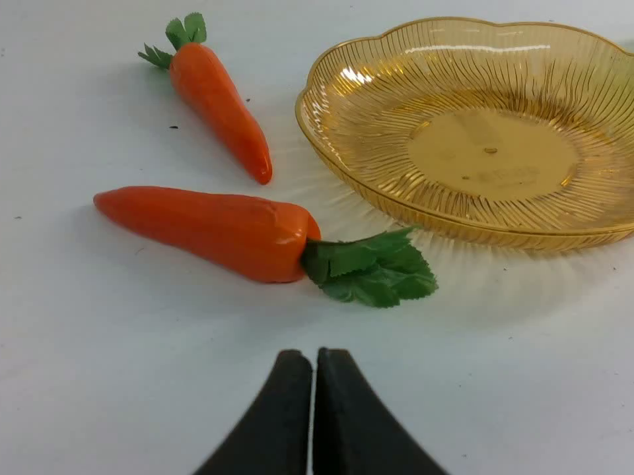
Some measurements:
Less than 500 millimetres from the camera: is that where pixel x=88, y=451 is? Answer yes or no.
Yes.
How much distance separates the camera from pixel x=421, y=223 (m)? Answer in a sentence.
Along the camera's viewing axis, pixel x=421, y=223 is 0.319 metres out.
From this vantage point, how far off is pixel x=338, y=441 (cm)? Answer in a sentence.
The z-distance from the camera to pixel x=338, y=441 is 8.3 centimetres.
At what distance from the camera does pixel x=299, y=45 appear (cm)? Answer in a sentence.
The range from the camera to pixel x=299, y=45 is 52.2 centimetres.
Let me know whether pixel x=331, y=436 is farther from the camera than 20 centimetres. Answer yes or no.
No.
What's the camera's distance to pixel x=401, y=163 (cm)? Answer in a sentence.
The estimated depth of pixel x=401, y=163 from the camera is 38.1 centimetres.
